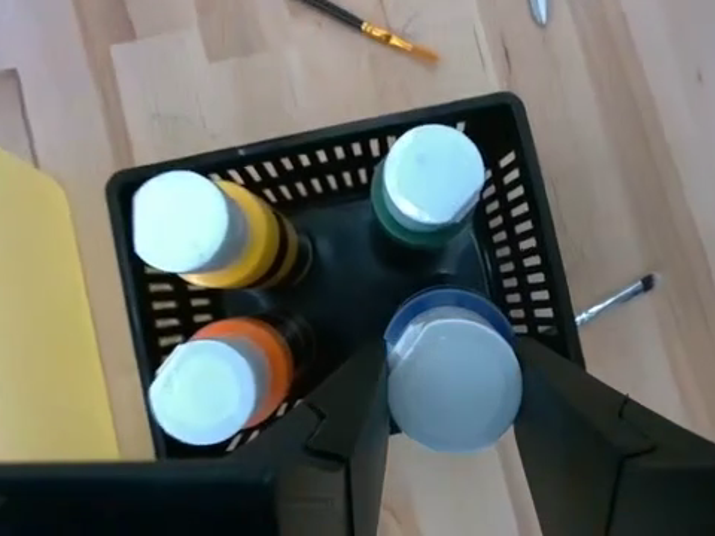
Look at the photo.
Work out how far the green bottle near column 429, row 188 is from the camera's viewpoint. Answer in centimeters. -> Somewhere near 12.5 centimeters.
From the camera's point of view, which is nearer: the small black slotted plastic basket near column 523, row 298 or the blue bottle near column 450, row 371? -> The blue bottle.
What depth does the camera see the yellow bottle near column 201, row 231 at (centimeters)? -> 12.8 centimeters, roughly.
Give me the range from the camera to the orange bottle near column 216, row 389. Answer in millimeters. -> I'd say 126 millimeters.
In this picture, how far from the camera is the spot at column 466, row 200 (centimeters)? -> The camera is 12.5 centimeters from the spot at column 466, row 200.
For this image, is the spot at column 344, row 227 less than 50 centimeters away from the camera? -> yes
